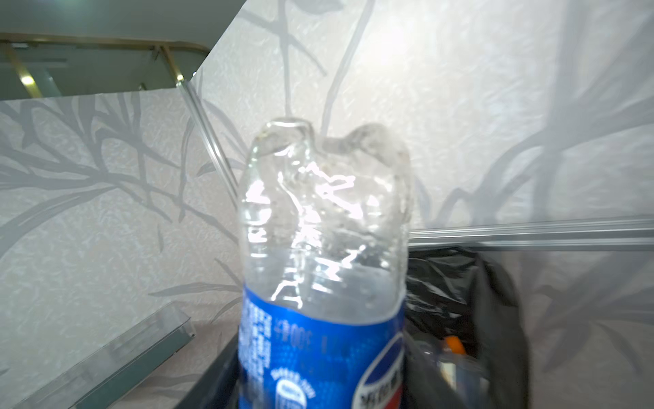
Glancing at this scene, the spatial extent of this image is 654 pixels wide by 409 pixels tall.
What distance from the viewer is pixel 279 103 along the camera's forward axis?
551 mm

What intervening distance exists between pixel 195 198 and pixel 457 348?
2.423 feet

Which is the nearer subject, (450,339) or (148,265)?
(450,339)

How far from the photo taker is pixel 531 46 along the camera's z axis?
28.4cm

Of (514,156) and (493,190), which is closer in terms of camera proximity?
(514,156)

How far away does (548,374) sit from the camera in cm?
43.6

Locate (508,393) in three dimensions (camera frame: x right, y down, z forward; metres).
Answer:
(0.152, 0.140, 0.183)

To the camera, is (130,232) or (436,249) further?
(130,232)

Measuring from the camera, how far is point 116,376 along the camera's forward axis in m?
0.508

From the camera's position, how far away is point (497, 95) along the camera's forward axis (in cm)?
32.1

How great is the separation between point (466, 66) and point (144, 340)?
0.849 m

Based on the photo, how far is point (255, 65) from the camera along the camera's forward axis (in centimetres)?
54.8

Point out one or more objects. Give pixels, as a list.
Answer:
- clear plastic bottle [320,226]

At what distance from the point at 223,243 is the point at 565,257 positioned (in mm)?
813

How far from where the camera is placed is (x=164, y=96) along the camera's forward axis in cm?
68.8

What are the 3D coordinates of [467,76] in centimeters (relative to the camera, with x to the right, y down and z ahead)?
(21.6, -17.6, 33.1)

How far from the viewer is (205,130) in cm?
74.5

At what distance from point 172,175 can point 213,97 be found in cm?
25.0
